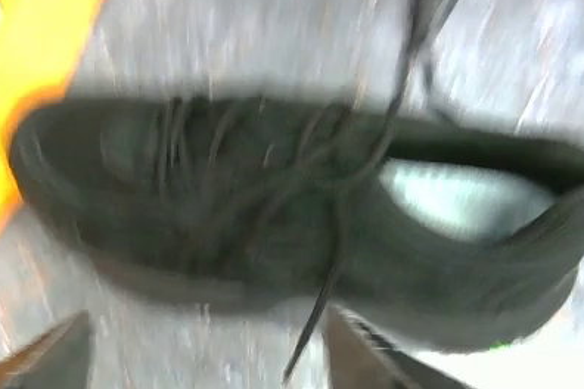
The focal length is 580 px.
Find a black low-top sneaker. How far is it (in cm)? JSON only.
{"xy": [244, 202], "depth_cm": 23.7}
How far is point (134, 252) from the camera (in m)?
0.272
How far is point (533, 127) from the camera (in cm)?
33.5
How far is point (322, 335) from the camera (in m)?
0.303
